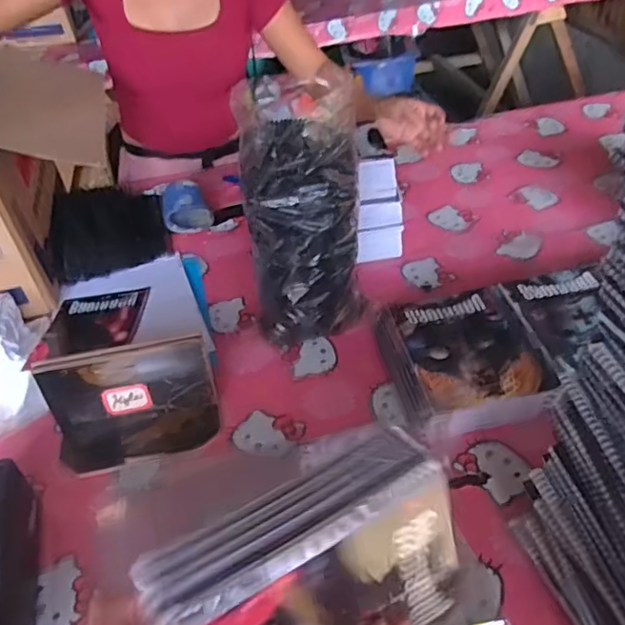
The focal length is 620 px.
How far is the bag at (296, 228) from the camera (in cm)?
79.9
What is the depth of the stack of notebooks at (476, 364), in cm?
78.7
